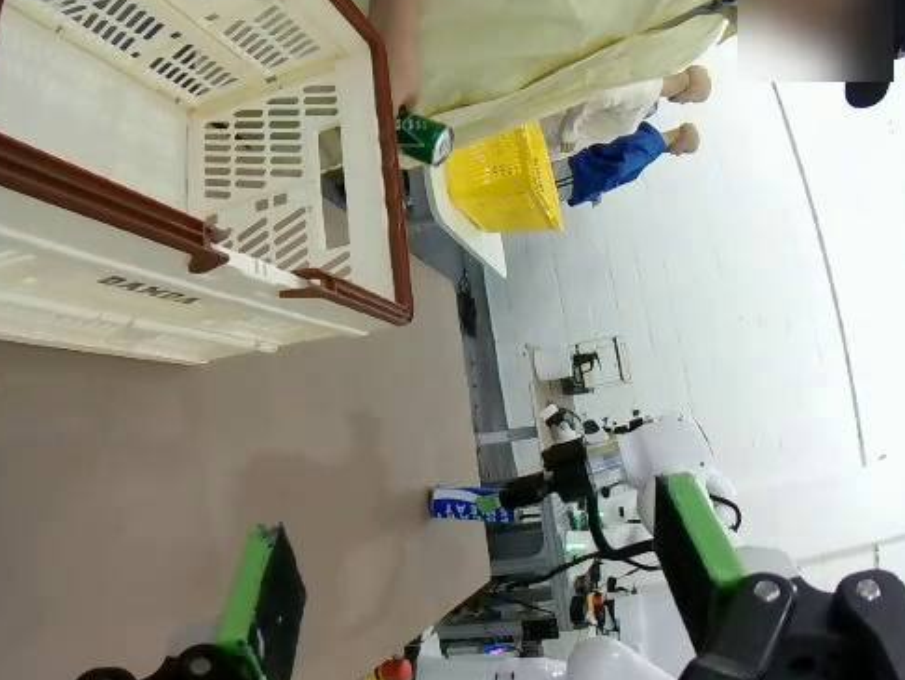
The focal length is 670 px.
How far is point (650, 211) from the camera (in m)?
4.43
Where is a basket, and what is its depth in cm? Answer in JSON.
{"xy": [501, 183], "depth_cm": 146.8}
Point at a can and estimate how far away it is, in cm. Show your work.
Location: (451, 503)
Endpoints: (430, 501), (499, 505)
Size in pixels = sqrt((499 - 430)**2 + (505 - 501)**2) = 69 px
True size ~ 10.3 cm
Distance = focal length * true size / size in pixels = 670 * 10.3 / 69 = 100.0 cm
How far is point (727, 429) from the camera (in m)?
4.09
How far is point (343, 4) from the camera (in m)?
0.48
